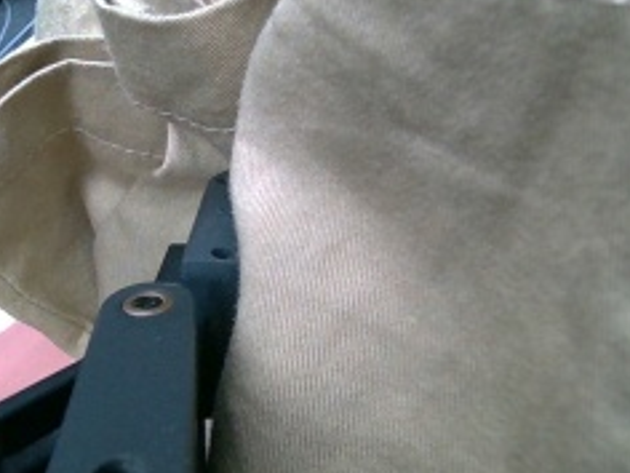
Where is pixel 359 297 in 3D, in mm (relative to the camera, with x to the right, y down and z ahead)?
(5, 7, 71)

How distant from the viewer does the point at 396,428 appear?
67mm

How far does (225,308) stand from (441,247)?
0.103ft

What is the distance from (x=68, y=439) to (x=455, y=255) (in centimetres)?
4.5

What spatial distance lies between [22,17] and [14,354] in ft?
5.109

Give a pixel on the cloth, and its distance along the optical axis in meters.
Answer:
[476, 217], 0.067 meters

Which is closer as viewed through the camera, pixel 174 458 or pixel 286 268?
pixel 174 458

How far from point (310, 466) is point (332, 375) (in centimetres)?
1.0

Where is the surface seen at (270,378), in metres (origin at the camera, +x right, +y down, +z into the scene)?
(-0.005, 0.017, 0.070)

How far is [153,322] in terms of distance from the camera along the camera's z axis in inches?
2.76

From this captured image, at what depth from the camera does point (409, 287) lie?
7.0cm

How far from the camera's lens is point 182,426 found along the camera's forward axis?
56 millimetres

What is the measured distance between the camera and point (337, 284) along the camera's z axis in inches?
2.82

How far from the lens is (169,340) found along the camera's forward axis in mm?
67

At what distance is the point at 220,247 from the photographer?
0.085 metres

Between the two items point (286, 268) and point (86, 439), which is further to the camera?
point (286, 268)

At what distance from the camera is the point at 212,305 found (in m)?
0.081
